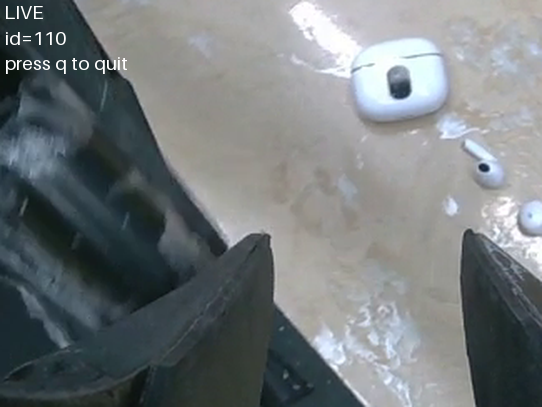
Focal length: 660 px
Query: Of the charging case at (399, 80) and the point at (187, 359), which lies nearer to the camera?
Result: The point at (187, 359)
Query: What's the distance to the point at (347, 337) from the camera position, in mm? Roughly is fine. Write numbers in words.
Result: Three hundred fifty-eight millimetres
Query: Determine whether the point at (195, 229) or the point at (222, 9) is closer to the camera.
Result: The point at (195, 229)
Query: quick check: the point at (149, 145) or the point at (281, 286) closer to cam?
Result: The point at (149, 145)
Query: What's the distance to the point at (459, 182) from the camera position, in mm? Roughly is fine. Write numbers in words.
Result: Three hundred fifty-six millimetres
